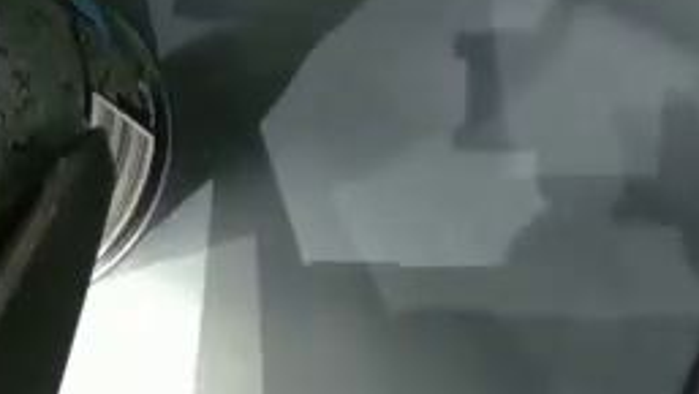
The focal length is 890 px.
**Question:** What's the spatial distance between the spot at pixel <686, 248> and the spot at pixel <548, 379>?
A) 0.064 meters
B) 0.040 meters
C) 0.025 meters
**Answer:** B

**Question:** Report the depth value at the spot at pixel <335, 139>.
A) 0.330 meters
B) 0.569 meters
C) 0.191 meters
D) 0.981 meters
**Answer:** C

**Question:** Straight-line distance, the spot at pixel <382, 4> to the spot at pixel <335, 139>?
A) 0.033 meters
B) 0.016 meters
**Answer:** A

